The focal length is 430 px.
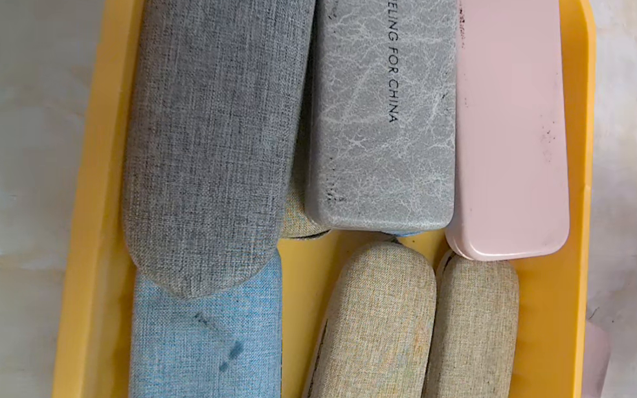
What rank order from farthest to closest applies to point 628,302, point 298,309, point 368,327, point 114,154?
point 628,302 → point 298,309 → point 368,327 → point 114,154

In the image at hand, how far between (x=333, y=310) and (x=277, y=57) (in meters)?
0.11

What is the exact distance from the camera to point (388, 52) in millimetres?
199

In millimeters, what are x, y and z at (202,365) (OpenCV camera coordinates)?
(-46, 67, 199)

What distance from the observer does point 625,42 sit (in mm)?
357

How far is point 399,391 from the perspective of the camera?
0.713 ft

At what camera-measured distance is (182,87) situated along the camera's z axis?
0.568 ft

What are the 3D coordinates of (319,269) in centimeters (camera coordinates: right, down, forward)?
(0.3, 3.8, 25.1)

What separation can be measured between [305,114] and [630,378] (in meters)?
0.36

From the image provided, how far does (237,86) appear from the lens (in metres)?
0.17

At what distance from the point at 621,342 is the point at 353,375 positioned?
28.0cm

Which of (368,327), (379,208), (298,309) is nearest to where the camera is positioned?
(379,208)

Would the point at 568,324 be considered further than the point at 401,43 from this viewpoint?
Yes

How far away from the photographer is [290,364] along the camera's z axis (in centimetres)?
24.2

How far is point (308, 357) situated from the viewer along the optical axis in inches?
9.64

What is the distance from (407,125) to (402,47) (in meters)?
0.03

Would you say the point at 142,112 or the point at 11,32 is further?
the point at 11,32

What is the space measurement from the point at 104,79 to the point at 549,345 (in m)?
0.25

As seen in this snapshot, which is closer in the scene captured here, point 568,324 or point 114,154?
point 114,154

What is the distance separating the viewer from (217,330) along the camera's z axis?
7.90 inches

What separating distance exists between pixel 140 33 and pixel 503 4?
0.560 ft

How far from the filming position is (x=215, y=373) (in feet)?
0.65

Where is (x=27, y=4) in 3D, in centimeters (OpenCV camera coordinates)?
(-11.6, -7.5, 22.7)
